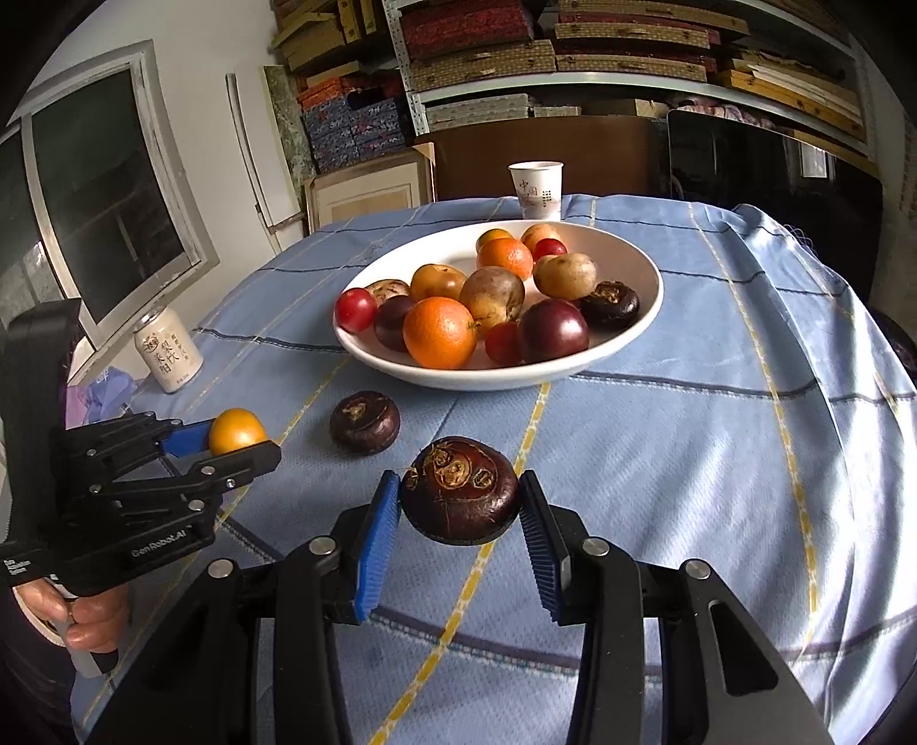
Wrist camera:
Q: In this image, would the plate near (619, 259) be right or left of the dark brown chestnut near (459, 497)?
A: right
Q: When the dark brown chestnut is the comparison point, does the tan round fruit near (568, 275) sit farther from the camera or closer to it?
A: farther
Q: Is the dark brown chestnut skinnier than 9.5 centimetres? Reply YES or NO.
A: YES
